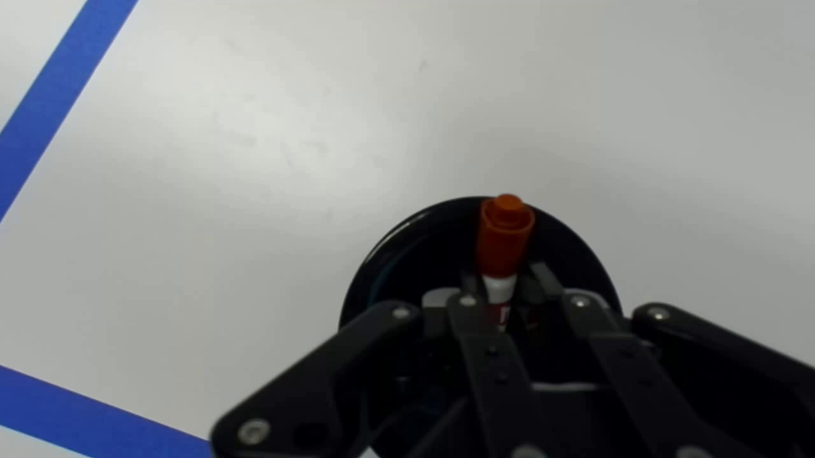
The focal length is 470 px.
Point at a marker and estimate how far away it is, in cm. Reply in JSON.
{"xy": [507, 217], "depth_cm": 15.4}
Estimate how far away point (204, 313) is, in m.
0.239
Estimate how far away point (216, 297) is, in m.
0.241
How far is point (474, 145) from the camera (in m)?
0.271
